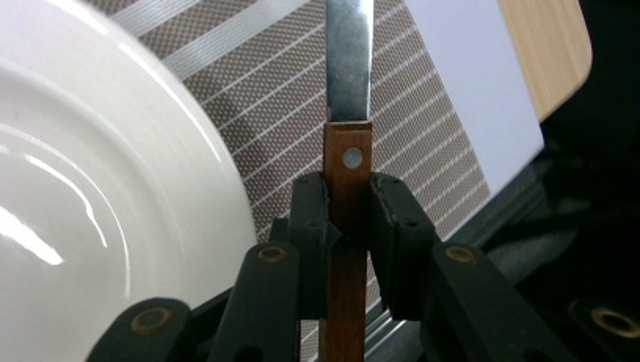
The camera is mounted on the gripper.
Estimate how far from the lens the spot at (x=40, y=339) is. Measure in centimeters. Maybe 13.0cm.
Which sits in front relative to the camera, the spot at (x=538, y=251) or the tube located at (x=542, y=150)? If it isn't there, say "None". None
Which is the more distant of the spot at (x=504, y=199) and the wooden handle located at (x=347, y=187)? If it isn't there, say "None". The more distant is the spot at (x=504, y=199).
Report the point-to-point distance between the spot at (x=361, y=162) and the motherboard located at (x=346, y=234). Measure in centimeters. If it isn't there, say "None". None
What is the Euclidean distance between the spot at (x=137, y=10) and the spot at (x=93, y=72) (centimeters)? Just about 4.3cm.
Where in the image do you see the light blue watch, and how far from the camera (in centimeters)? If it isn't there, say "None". None
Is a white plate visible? yes
